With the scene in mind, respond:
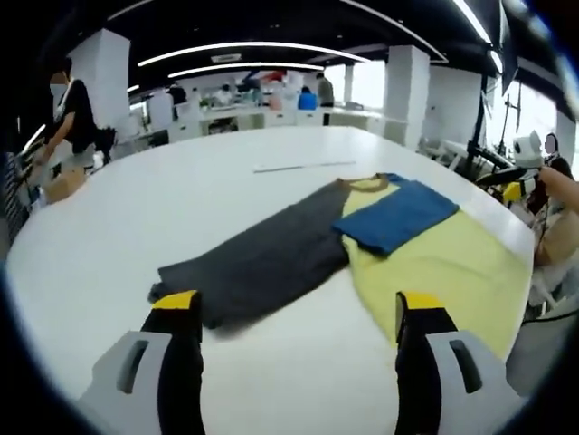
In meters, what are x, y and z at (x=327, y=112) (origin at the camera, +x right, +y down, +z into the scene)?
(0.404, -1.388, 2.355)

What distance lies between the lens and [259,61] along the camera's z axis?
14.895 feet

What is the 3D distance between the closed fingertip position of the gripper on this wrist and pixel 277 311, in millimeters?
67

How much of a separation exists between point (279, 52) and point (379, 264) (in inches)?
244.99

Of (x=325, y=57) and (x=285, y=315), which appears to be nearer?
(x=285, y=315)

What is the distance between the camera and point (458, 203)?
1.183 ft

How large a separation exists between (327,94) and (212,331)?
15.119 feet

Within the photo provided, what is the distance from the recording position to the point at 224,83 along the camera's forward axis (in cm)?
448.3

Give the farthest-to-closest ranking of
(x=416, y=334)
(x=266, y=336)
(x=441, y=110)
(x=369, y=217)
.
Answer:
(x=441, y=110), (x=369, y=217), (x=266, y=336), (x=416, y=334)

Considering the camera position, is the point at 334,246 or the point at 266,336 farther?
the point at 334,246

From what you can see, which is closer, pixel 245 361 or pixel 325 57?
pixel 245 361

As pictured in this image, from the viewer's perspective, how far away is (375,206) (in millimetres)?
318

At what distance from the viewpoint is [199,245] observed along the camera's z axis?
0.25 m

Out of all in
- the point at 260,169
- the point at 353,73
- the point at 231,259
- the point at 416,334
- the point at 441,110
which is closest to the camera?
the point at 416,334

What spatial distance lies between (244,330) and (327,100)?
4.53m

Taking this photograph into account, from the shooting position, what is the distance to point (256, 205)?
1.090ft

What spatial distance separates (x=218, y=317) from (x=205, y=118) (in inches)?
93.88

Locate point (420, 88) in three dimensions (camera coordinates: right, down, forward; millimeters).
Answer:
(2652, -2718, 2841)

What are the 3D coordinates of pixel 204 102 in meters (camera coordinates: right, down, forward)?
(-2.627, -3.155, 4.319)

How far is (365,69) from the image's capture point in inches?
157.89

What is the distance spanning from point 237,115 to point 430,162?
218.9cm

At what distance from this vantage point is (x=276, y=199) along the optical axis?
0.35 meters

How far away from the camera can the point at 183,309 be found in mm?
79

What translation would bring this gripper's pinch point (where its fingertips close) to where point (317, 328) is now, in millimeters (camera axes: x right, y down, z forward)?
(22, 56, 32)

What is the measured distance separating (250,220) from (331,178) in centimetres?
22.0

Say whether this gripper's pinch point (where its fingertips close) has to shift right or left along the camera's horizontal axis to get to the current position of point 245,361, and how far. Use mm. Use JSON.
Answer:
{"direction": "left", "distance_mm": 42}

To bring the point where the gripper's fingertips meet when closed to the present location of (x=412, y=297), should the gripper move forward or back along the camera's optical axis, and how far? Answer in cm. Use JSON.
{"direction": "back", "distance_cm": 3.4}
